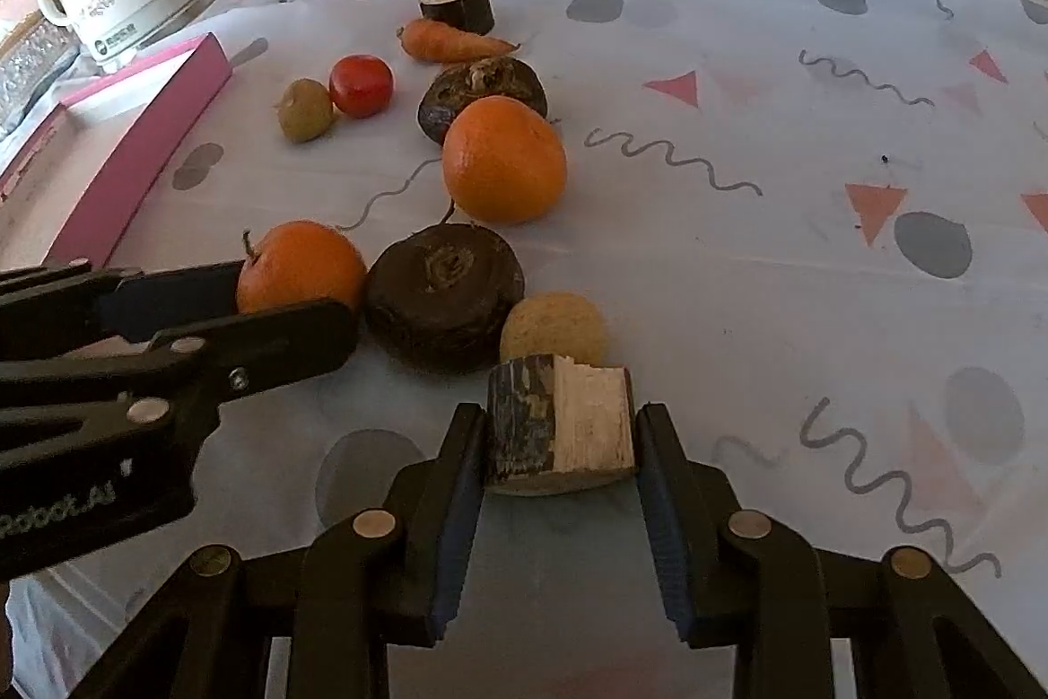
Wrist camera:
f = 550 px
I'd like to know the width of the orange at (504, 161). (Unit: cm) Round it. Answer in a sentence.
Measured across, the orange at (504, 161) comes to 4 cm.

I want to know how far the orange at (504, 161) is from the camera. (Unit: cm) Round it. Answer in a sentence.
The orange at (504, 161) appears at a camera distance of 16 cm.

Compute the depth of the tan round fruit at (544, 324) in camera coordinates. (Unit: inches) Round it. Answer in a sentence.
The tan round fruit at (544, 324) has a depth from the camera of 5 in.

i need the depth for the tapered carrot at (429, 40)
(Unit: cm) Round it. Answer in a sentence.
From the viewpoint of this photo, the tapered carrot at (429, 40) is 24 cm away.

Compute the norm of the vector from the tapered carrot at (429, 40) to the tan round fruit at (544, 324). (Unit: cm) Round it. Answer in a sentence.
Taking depth into account, the tapered carrot at (429, 40) and the tan round fruit at (544, 324) are 18 cm apart.

